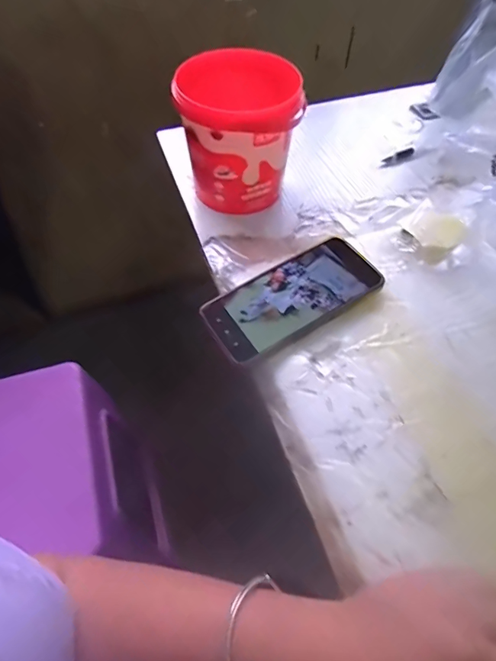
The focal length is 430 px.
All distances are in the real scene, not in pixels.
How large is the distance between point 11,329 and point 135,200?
0.449m

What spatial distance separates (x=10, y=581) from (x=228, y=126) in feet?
1.299

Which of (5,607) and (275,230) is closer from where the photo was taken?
(5,607)

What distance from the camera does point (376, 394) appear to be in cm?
35.0

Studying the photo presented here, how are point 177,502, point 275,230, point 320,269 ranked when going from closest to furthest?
point 320,269 → point 275,230 → point 177,502

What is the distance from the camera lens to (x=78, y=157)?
3.227ft

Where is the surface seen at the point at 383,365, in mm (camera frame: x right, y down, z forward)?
(114, 29, 365)

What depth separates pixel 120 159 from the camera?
3.400 feet

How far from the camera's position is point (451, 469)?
31.7cm

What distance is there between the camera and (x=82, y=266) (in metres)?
1.178

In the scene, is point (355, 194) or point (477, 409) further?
point (355, 194)

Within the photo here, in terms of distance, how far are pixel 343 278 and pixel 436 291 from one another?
0.090 meters

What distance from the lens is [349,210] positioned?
515mm

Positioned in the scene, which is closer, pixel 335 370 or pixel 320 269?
pixel 335 370

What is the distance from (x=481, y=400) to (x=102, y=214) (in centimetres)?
102.2

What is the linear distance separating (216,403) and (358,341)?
22.63 inches

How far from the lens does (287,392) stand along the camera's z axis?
1.177 ft

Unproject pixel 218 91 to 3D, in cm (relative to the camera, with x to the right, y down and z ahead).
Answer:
(-3.4, -27.8, 50.4)

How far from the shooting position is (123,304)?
1.273 m

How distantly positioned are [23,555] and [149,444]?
0.622 meters

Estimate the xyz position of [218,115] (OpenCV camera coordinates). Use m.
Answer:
(-0.028, -0.207, 0.418)

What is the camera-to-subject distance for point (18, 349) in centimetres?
115.2

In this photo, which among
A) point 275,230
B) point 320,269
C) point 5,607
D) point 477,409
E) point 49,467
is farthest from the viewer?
point 49,467
